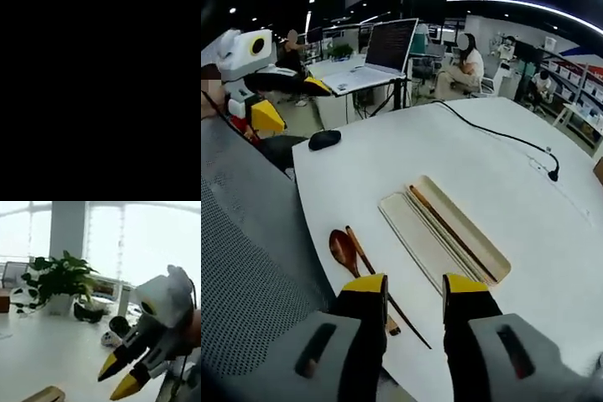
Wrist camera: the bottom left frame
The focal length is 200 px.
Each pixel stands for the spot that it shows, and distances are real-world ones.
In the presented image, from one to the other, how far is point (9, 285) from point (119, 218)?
208.1cm

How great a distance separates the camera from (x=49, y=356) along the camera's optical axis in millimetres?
609

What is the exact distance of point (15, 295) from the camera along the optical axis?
1.041 m

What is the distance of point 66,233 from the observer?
3045 mm

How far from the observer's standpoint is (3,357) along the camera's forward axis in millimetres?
530

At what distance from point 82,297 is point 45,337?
19.49 inches

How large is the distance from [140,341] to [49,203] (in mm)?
3603

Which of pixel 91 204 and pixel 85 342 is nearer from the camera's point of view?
pixel 85 342

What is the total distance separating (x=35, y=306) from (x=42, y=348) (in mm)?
350

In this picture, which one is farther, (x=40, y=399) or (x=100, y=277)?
(x=100, y=277)

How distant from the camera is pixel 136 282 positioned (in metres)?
2.641

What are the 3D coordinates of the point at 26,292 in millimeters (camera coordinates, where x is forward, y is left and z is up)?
(1026, 395, 56)

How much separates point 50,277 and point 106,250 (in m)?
1.879

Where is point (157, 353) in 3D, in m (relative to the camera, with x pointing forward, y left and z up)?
(0.272, -0.086, -0.067)

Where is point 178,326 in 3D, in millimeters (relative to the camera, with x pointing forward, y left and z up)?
(264, -114, -27)

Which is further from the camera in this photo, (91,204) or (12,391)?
(91,204)

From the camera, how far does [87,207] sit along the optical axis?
282.2 cm

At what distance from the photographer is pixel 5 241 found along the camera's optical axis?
3.895 meters

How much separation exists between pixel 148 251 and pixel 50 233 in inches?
64.79

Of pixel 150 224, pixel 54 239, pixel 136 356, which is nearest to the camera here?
pixel 136 356

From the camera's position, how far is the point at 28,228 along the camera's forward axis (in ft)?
11.685

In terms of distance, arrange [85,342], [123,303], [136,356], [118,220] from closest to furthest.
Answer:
[136,356], [85,342], [123,303], [118,220]

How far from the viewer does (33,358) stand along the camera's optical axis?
57.2 cm
